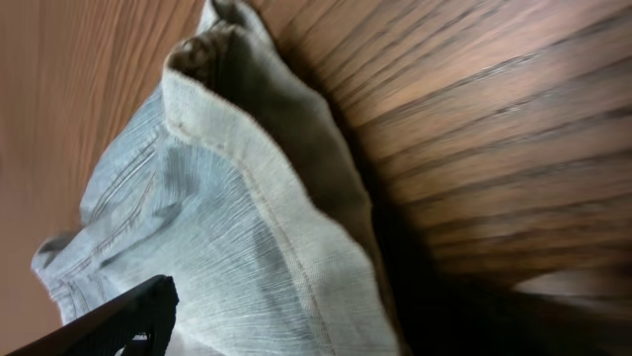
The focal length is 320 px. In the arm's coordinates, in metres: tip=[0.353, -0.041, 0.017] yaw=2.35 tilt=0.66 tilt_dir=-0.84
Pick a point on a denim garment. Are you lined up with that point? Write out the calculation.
Denim garment: pixel (227, 207)
Going straight down, the gripper lands at: (313, 293)
Offset right in the picture ≈ -0.052 m
Offset up in the picture ≈ 0.007 m
Picture right, in the arm's axes = (cos(yaw), sin(yaw)) = (cos(2.35), sin(2.35)) = (-0.703, 0.711)
Picture up, in the arm's axes = (-sin(yaw), cos(yaw)) = (-0.711, -0.703)
Move = offset right × picture right + offset up × picture up = -0.052 × (-0.703, 0.711) + 0.007 × (-0.711, -0.703) = (0.032, -0.042) m
Goal = tip + move = (0.353, -0.041) + (0.032, -0.042) = (0.385, -0.083) m
Distance to move = √(0.032² + (-0.042)²) = 0.053 m
Lined up (within 0.02 m)? 0.053 ≥ 0.02, so no
